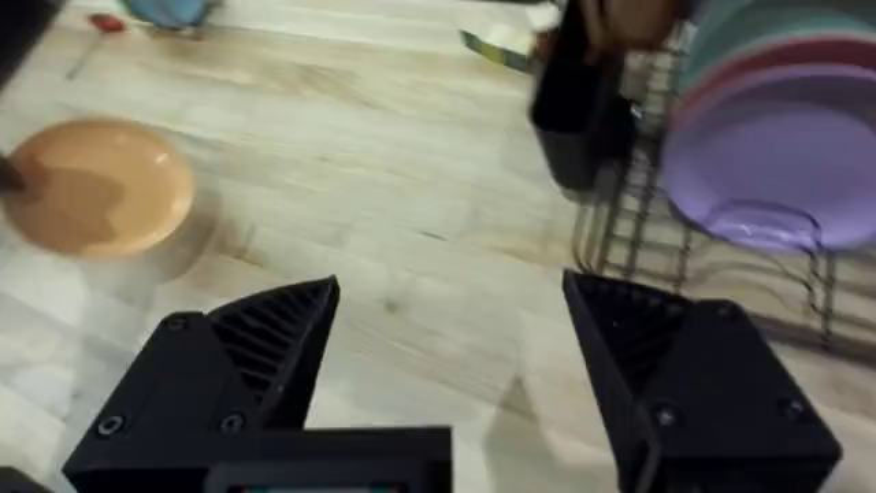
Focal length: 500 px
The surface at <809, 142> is 10 cm above the tabletop.
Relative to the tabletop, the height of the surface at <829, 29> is 17 cm.
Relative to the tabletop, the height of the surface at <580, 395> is 0 cm.
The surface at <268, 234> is 0 cm above the tabletop.
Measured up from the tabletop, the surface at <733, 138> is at 9 cm.
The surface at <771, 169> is 7 cm above the tabletop.
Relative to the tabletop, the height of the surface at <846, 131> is 11 cm.
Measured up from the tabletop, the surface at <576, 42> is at 10 cm.
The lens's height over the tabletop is 46 cm.
